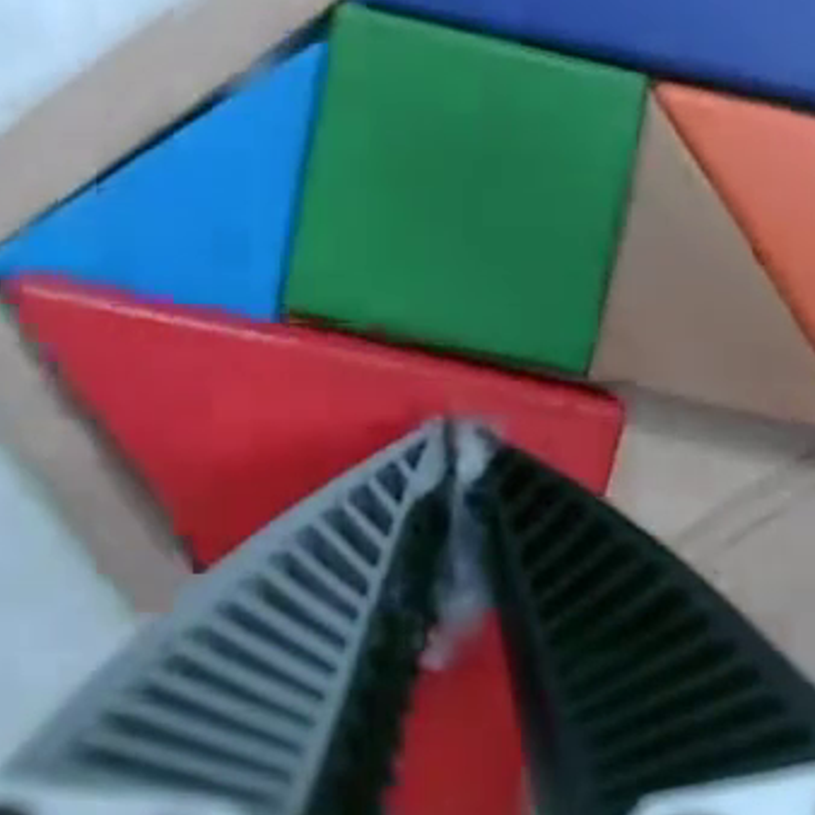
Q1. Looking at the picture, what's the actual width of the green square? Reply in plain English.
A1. About 0.034 meters across.

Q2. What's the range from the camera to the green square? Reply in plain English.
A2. 0.115 meters or so.

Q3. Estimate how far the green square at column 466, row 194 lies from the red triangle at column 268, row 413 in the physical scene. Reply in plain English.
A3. Just about 0.033 meters.

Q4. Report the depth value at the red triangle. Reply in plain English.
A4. About 0.121 meters.

